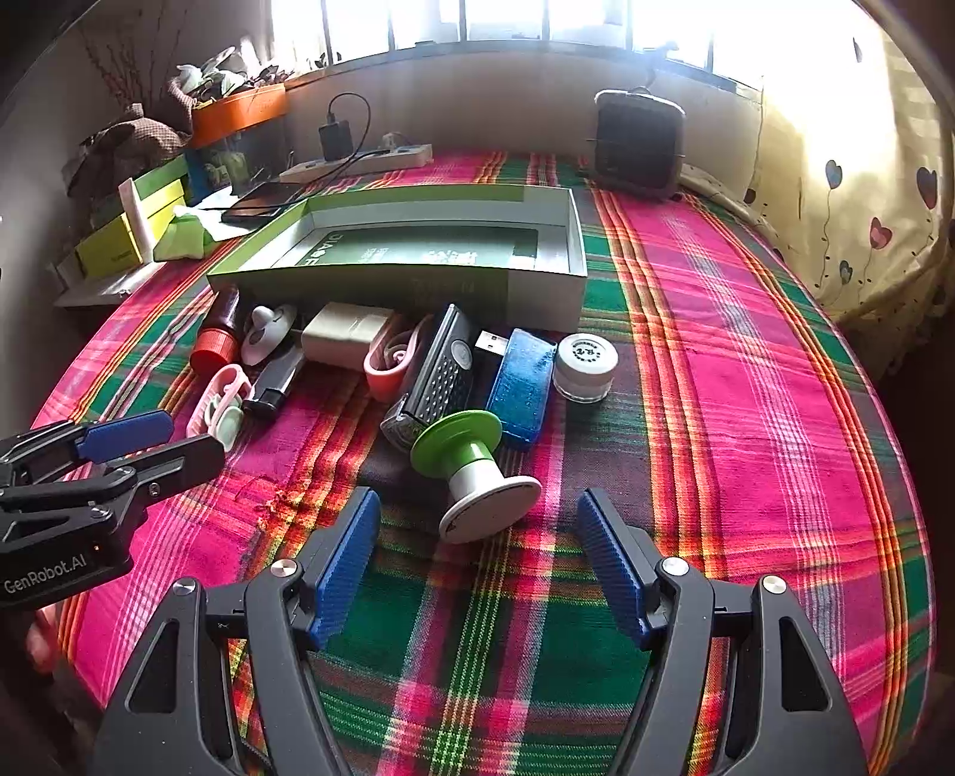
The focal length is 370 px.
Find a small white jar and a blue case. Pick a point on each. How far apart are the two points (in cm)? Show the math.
Small white jar: at (585, 368), depth ≈ 14.6 cm
Blue case: at (522, 385), depth ≈ 14.6 cm
Gap across the image ≈ 2.7 cm
Depth gap = 14.6 − 14.6 = 0.0 cm
Distance = √(gap across the image² + depth gap²) = √(2.7² + 0.0²) = 2.7 cm
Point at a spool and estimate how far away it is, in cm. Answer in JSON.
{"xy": [477, 471], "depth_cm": 10.9}
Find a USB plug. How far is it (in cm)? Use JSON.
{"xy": [492, 343], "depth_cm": 15.9}
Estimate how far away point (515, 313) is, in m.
0.182
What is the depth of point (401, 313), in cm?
19.3
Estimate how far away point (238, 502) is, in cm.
12.8
